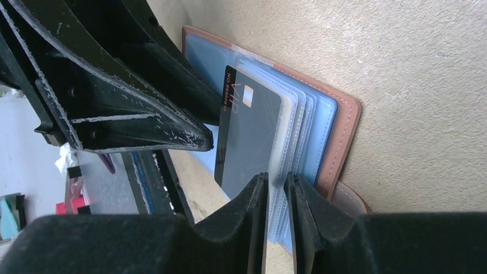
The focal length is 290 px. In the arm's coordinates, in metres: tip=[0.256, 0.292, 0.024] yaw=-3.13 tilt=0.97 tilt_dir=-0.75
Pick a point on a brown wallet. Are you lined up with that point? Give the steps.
Brown wallet: pixel (332, 188)
Spot straight below the gripper: (302, 179)
Offset right in the picture ≈ 0.021 m
Offset up in the picture ≈ 0.002 m
Picture right, in the arm's axes = (cos(yaw), sin(yaw)) = (cos(-3.13), sin(-3.13)) = (-1.000, -0.012)
Picture up, in the arm's axes = (-sin(yaw), cos(yaw)) = (0.012, -1.000)
Move = offset right * picture right + offset up * picture up = 0.021 * (-1.000, -0.012) + 0.002 * (0.012, -1.000) = (-0.021, -0.002) m
Target = tip + move = (0.256, 0.292) + (-0.021, -0.002) = (0.235, 0.290) m
Distance to move = sqrt((-0.021)^2 + (-0.002)^2) = 0.021 m
Lined up (within 0.02 m)? 0.021 >= 0.02, so no
